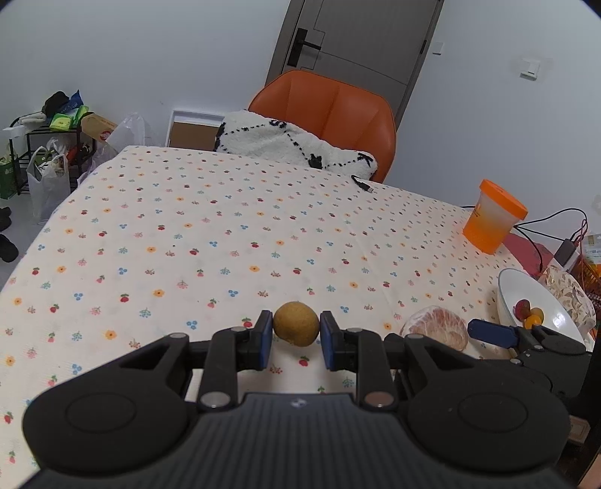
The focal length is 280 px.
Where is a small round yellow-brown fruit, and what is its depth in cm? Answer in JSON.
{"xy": [295, 319], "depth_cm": 14.0}
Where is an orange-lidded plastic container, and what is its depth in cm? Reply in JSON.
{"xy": [497, 211], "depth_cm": 36.1}
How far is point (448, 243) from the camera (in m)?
0.373
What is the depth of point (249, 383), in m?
0.146
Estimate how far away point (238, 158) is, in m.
0.398
